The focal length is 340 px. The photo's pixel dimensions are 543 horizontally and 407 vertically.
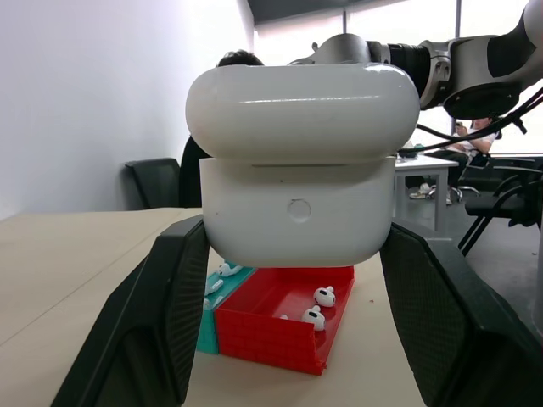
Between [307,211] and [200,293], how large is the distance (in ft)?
0.113

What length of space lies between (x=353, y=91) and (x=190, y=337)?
65 millimetres

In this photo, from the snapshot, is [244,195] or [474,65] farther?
[474,65]

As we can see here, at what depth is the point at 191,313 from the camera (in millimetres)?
76

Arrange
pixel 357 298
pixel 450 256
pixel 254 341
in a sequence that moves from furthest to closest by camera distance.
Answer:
pixel 357 298 > pixel 254 341 > pixel 450 256

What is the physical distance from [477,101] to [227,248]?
340 mm

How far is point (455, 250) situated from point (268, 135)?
0.156ft

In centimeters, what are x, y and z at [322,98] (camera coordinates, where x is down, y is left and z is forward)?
(-2.2, -1.1, 7.0)

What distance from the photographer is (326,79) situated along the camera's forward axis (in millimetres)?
72

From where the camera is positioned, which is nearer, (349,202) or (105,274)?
(349,202)

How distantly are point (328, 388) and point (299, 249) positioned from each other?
7.24 inches

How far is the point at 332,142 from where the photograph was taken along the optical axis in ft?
0.240

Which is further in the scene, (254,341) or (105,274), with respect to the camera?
(105,274)

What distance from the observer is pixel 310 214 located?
85mm

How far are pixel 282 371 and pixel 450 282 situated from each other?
0.211 meters

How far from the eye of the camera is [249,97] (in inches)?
2.80

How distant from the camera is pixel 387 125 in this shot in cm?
7.1

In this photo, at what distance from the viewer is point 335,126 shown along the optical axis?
0.071 meters

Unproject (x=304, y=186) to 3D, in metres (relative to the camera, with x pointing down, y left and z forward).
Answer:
(-0.005, -0.008, 0.084)

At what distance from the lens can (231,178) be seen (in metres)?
0.085

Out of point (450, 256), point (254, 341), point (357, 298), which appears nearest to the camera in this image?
point (450, 256)

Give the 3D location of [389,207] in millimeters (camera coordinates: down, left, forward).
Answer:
(1, -31, 87)

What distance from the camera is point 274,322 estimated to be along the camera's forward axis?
237mm
